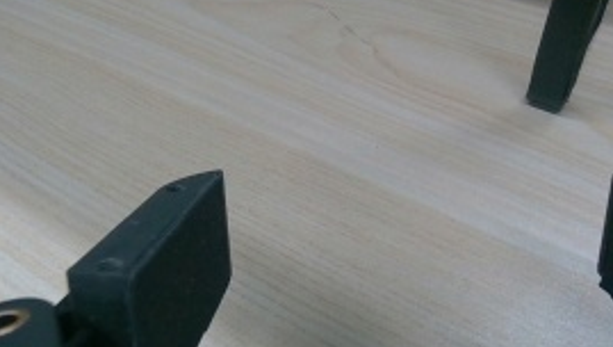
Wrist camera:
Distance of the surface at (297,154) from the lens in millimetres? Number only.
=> 180
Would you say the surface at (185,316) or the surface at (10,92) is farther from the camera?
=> surface at (10,92)
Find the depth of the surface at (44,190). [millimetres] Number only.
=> 182
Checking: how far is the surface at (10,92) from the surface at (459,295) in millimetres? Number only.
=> 200
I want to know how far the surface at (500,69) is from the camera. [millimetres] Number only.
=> 201
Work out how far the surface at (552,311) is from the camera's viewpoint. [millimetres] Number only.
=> 129
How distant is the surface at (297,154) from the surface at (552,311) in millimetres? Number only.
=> 98
